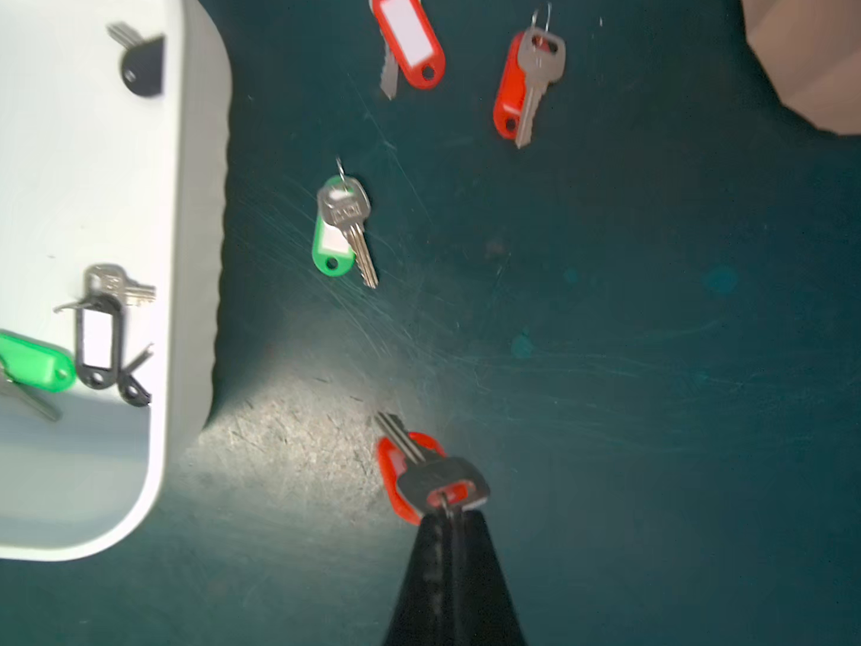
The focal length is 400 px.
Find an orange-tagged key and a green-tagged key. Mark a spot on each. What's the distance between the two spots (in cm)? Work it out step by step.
Orange-tagged key: at (405, 26), depth ≈ 19.6 cm
Green-tagged key: at (38, 365), depth ≈ 21.0 cm
Gap in the image plane ≈ 25.0 cm
Depth gap = 21.0 - 19.6 = 1.4 cm
Total distance = sqrt(gap in the image plane^2 + depth gap^2) = sqrt(25.0^2 + 1.4^2) = 25.0 cm
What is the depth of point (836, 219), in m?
0.22
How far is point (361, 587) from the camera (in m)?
0.25
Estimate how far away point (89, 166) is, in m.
0.20
